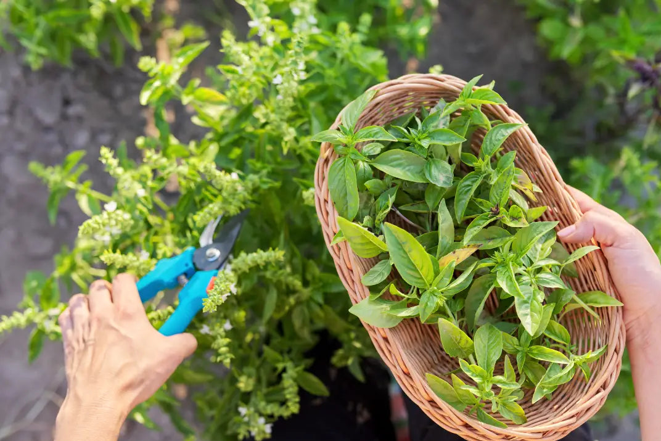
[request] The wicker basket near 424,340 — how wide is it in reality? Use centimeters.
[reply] 21.6 centimeters.
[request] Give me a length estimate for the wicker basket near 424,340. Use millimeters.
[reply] 353 millimeters.
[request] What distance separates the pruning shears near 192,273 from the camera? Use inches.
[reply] 27.8 inches.
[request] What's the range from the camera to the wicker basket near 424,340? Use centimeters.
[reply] 67.1 centimeters.
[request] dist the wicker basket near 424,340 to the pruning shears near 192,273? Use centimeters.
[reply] 23.6 centimeters.
